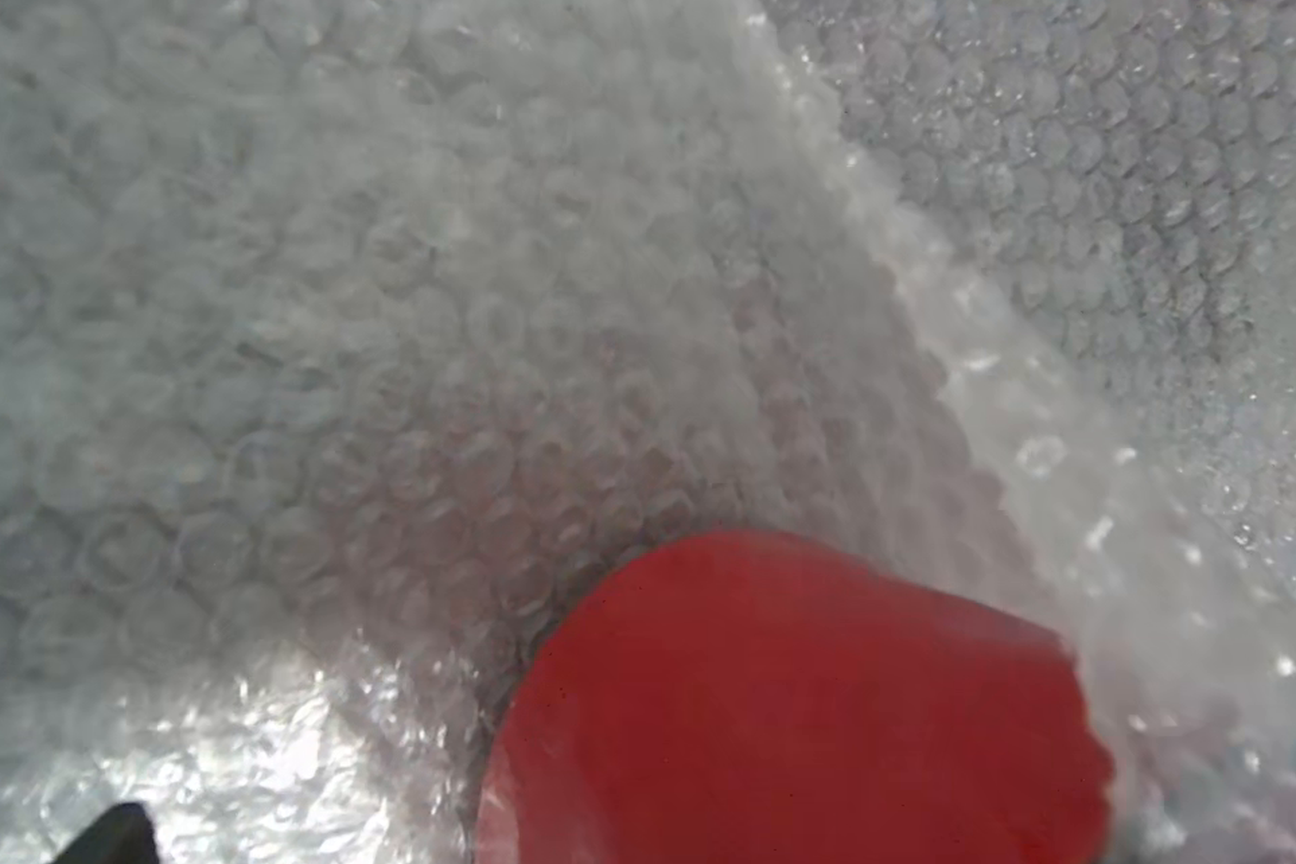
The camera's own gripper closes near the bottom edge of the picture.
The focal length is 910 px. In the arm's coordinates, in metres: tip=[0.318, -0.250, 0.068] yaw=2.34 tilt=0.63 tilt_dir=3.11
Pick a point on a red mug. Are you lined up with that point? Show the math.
Red mug: pixel (800, 809)
Spot straight below the gripper: (426, 661)
Offset right in the picture ≈ 0.017 m
Offset up in the picture ≈ 0.006 m, after correcting for the viewing angle (in raw pixels, the point is below the landing spot)
Picture right, in the arm's axes = (cos(yaw), sin(yaw)) = (cos(2.34), sin(2.34)) = (-0.696, 0.718)
Picture up, in the arm's axes = (-sin(yaw), cos(yaw)) = (-0.718, -0.696)
Move = offset right · picture right + offset up · picture up = 0.017 · (-0.696, 0.718) + 0.006 · (-0.718, -0.696) = (-0.016, 0.008) m
Target = tip + move = (0.318, -0.250) + (-0.016, 0.008) = (0.302, -0.242) m
Distance to move = √((-0.016)² + 0.008²) = 0.018 m
Lined up (within 0.02 m)? 0.018 < 0.02, so yes
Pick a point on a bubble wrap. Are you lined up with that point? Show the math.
Bubble wrap: pixel (123, 152)
Spot straight below the gripper: (426, 661)
Offset right in the picture ≈ -0.039 m
Offset up in the picture ≈ 0.070 m
Picture right, in the arm's axes = (cos(yaw), sin(yaw)) = (cos(2.34), sin(2.34)) = (-0.696, 0.718)
Picture up, in the arm's axes = (-sin(yaw), cos(yaw)) = (-0.718, -0.696)
Move = offset right · picture right + offset up · picture up = -0.039 · (-0.696, 0.718) + 0.070 · (-0.718, -0.696) = (-0.023, -0.077) m
Target = tip + move = (0.318, -0.250) + (-0.023, -0.077) = (0.295, -0.327) m
Distance to move = √((-0.023)² + (-0.077)²) = 0.080 m
Lined up (within 0.02 m)? 0.080 ≥ 0.02, so no
